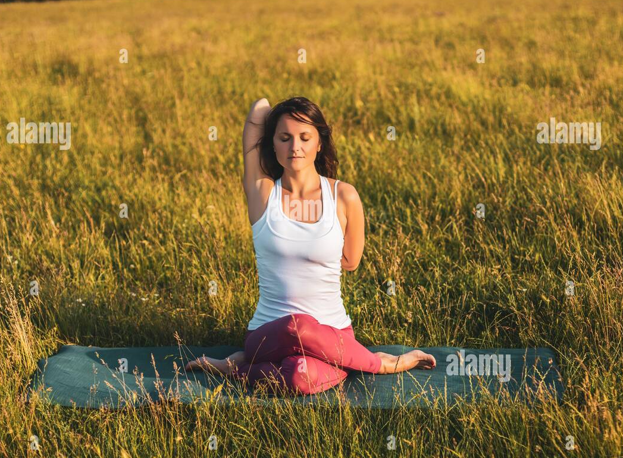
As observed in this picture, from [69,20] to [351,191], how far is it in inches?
549

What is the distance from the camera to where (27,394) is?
3496 mm

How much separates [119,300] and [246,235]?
1036 millimetres

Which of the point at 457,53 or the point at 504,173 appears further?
the point at 457,53

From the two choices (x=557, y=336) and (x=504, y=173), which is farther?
(x=504, y=173)

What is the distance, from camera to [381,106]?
337 inches

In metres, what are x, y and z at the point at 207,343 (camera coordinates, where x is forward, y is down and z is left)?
(4.24, 0.67, 0.61)

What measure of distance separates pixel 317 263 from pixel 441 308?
1.14 metres

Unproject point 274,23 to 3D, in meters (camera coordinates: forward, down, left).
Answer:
(16.65, -4.71, 0.85)

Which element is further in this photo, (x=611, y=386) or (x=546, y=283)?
(x=546, y=283)

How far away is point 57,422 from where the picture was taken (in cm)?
328

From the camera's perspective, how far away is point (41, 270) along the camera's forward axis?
16.4 ft

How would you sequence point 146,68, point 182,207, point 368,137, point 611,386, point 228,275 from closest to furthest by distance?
point 611,386, point 228,275, point 182,207, point 368,137, point 146,68

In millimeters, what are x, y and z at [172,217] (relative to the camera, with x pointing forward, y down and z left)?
(5583, -85, 1071)

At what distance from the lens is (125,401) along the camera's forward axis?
3.38 metres

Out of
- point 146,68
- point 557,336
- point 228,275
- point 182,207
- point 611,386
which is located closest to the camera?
point 611,386

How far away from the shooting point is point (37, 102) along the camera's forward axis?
925cm

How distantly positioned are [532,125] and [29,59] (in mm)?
8044

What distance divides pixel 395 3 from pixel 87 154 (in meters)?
16.6

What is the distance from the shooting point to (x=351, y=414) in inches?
127

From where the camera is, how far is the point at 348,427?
10.2 feet

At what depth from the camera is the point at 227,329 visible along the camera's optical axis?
169 inches

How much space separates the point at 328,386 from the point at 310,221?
0.79 meters
